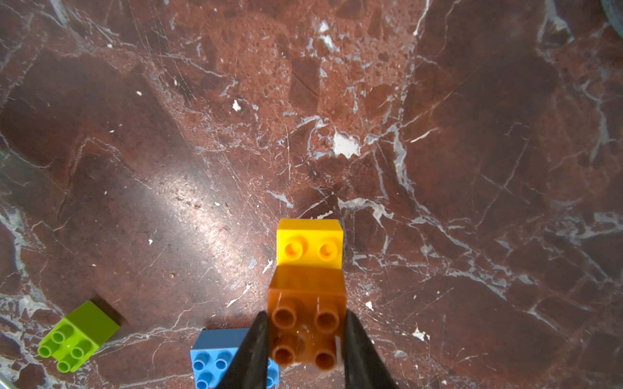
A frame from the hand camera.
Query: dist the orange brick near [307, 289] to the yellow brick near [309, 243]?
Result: Approx. 2.3 cm
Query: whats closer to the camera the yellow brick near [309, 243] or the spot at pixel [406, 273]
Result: The yellow brick near [309, 243]
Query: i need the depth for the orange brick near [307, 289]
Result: Approx. 8.8 cm
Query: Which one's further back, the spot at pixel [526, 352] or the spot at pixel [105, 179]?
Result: The spot at pixel [526, 352]
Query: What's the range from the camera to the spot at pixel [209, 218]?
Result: Approx. 16.2 cm
